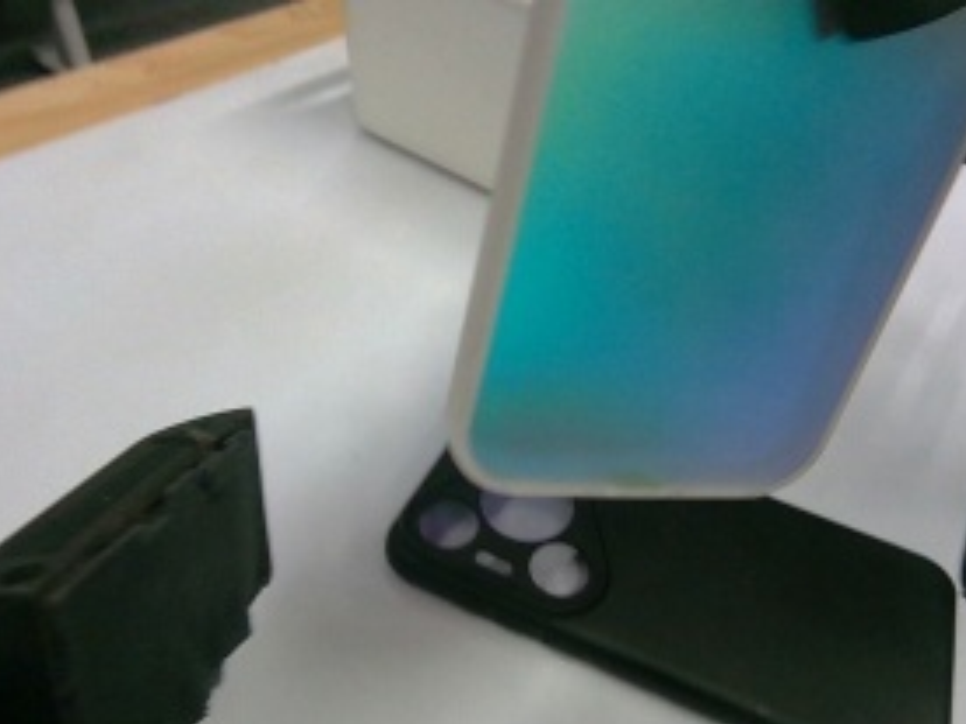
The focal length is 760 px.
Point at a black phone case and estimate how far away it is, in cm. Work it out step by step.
Location: (775, 620)
Edge pixels: (431, 473), (949, 693)
Span in the image = √((949 − 431)² + (693 − 473)²) = 563 px
True span ≈ 16.1 cm
Depth = focal length × true span ÷ span in the image = 760 × 16.1 ÷ 563 = 21.7 cm
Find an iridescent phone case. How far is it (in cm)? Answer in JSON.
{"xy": [740, 141], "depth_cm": 11.4}
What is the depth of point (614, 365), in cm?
13.7
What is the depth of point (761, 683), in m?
0.203
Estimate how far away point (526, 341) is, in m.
0.131
